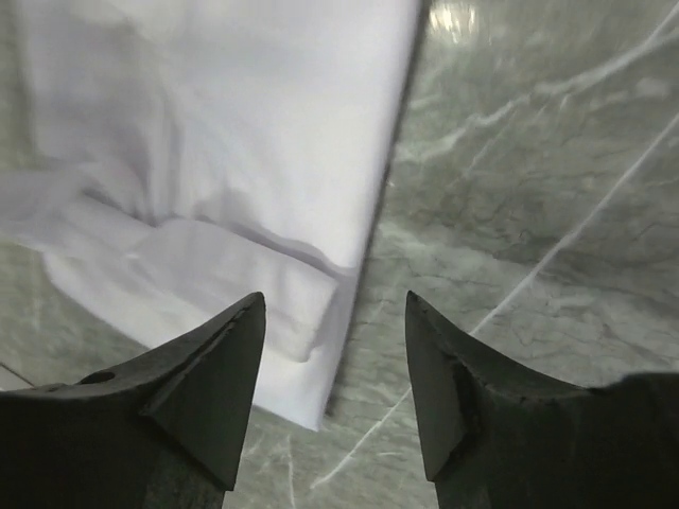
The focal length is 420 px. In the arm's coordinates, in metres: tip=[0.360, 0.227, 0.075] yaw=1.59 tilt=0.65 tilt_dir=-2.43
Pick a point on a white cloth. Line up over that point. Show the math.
White cloth: at (218, 132)
Going straight down, the gripper lands at: (388, 252)
Error right in the picture ≈ -0.089 m
Error up in the picture ≈ 0.051 m
Picture right, in the arm's axes = (cos(yaw), sin(yaw)) = (cos(1.59), sin(1.59)) = (-0.019, 1.000)
Picture up, in the arm's axes = (-sin(yaw), cos(yaw)) = (-1.000, -0.019)
Move = error right × picture right + error up × picture up = -0.089 × (-0.019, 1.000) + 0.051 × (-1.000, -0.019) = (-0.049, -0.090) m
Target = tip + move = (0.360, 0.227) + (-0.049, -0.090) = (0.311, 0.137) m
Length of the move = √((-0.049)² + (-0.090)²) = 0.102 m
Lined up before moving (within 0.02 m)? 0.102 ≥ 0.02, so no
